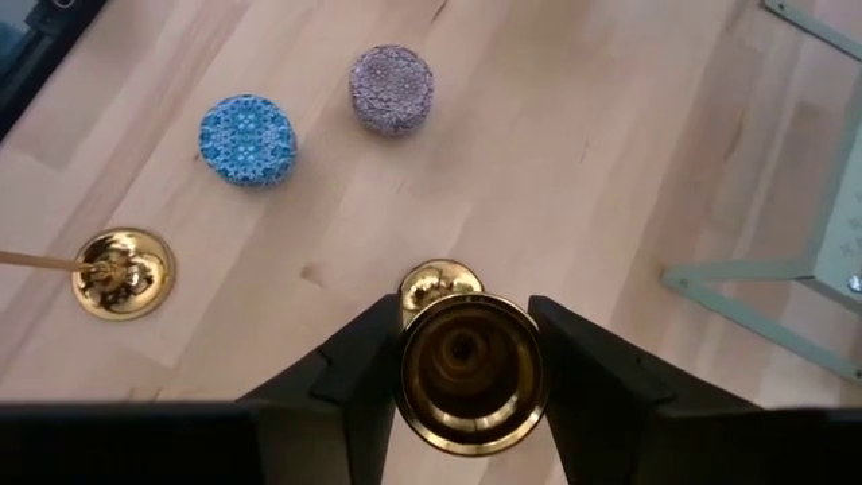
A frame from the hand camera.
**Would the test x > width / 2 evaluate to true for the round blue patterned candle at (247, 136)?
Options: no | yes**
no

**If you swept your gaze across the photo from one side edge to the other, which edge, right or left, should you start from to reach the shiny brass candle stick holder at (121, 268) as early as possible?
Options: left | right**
left

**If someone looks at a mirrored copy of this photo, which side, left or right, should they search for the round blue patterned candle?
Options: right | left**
right

